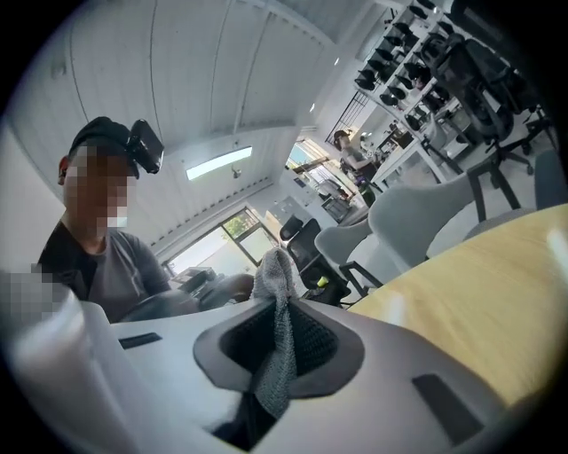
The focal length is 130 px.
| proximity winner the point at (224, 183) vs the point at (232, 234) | The point at (224, 183). |
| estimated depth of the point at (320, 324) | 0.07 m. |
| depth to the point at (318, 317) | 0.08 m. |
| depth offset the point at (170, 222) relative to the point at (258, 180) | -1.51 m. |
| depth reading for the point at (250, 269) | 3.21 m. |
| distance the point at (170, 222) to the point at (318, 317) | 3.35 m. |
